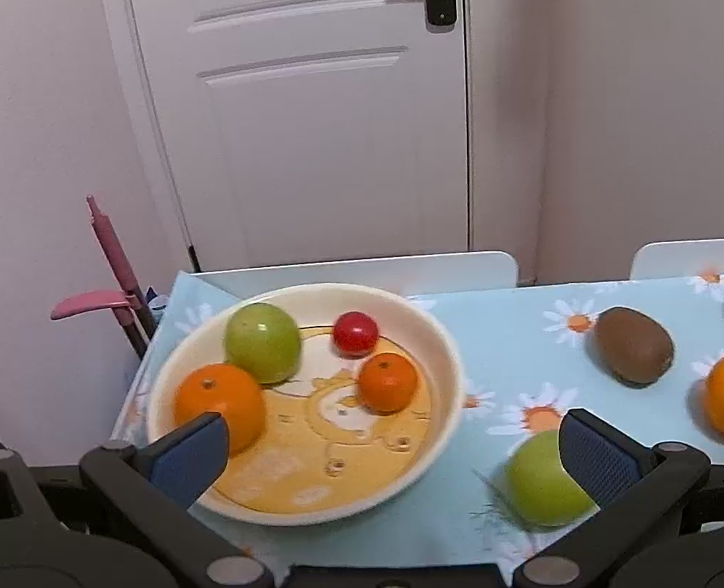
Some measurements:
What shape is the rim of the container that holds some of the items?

The rim is round.

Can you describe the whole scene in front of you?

A table covered with a light blue daisy-patterned cloth holds a cream bowl with a green fruit, two orange fruits and a small red one inside. A brown kiwi, another green fruit and part of an orange one lie on the cloth to the right. Behind the table are a closed white door and plain walls, and my gripper's dark jaws are in the foreground.

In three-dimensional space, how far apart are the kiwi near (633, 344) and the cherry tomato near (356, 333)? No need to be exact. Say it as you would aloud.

Seven inches

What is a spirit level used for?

Checking whether a surface is level

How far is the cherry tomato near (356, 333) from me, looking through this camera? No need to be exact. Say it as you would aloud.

Fourteen inches

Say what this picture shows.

Two dark gripper jaws reach over a table with a flowered blue cloth, where fruit sits in and around a cream bowl.

